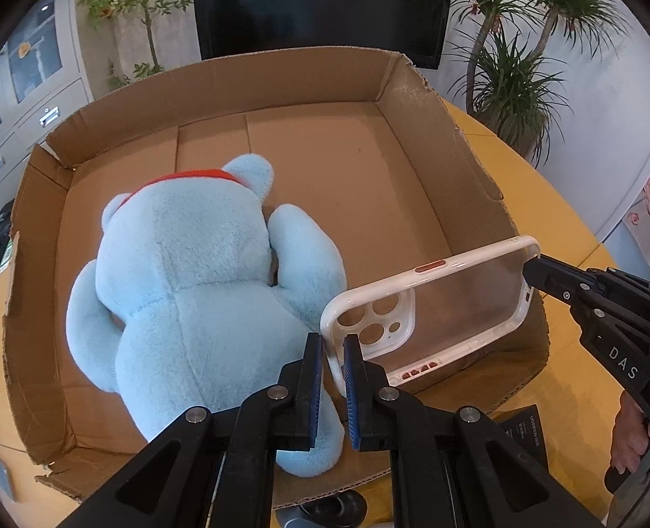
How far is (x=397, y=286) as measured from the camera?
4.04 inches

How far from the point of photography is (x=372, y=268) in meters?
0.217

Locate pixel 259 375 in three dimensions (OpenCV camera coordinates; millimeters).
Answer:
(-30, 51, 113)

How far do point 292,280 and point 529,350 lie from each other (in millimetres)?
189

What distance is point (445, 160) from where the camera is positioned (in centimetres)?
21.3

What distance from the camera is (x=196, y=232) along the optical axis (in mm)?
123

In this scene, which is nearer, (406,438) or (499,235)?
(406,438)

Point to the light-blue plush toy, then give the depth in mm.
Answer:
(191,283), 116 mm

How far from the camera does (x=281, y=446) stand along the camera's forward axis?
0.060 meters

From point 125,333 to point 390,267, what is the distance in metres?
0.197

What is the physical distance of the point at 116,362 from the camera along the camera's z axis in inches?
3.70

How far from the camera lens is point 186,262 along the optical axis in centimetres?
11.6

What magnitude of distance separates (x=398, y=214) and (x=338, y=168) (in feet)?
0.240

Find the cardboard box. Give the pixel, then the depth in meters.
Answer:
[337,154], 0.257 meters

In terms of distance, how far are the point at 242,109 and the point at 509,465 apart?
0.350 metres

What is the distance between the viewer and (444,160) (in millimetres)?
215

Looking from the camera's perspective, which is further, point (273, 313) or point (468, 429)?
point (273, 313)

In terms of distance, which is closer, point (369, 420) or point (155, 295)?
point (369, 420)

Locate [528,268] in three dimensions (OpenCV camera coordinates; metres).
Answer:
(0.122, 0.002, 0.126)

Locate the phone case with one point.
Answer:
(431, 309)
